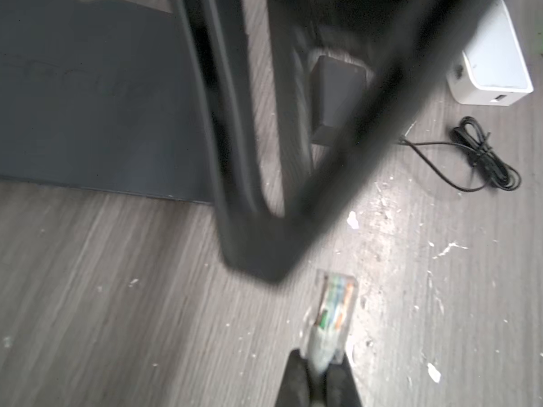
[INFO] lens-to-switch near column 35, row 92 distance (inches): 6
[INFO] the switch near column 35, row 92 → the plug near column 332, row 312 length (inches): 7
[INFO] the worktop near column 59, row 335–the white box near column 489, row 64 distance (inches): 13
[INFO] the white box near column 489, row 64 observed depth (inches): 9
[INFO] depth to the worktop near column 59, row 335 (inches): 6
